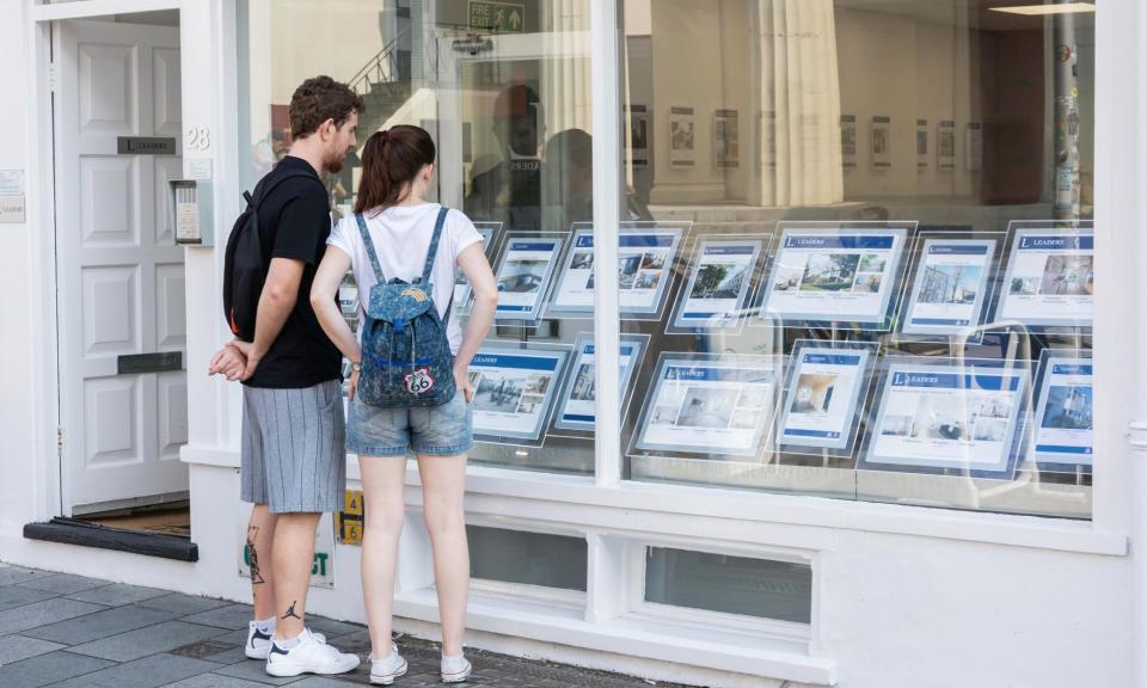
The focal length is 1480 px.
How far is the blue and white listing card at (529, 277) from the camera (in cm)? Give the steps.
Edges: (536, 234), (508, 320)
Physical size ≈ 36.5 cm
Size in the image = sqrt((536 - 508)^2 + (320 - 234)^2) = 90 px
Distance = focal length * physical size / size in the image = 1480 * 36.5 / 90 = 600.2 cm
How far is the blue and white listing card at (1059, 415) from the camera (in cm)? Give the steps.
Edges: (1067, 351), (1062, 465)
Physical size ≈ 36.0 cm
Size in the image = sqrt((1067 - 1062)^2 + (465 - 351)^2) = 114 px
Distance = focal length * physical size / size in the image = 1480 * 36.0 / 114 = 467.4 cm
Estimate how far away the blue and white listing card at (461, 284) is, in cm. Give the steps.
Edges: (491, 220), (456, 311)
Physical size ≈ 40.0 cm
Size in the image = sqrt((491 - 456)^2 + (311 - 220)^2) = 97 px
Distance = focal length * physical size / size in the image = 1480 * 40.0 / 97 = 610.3 cm
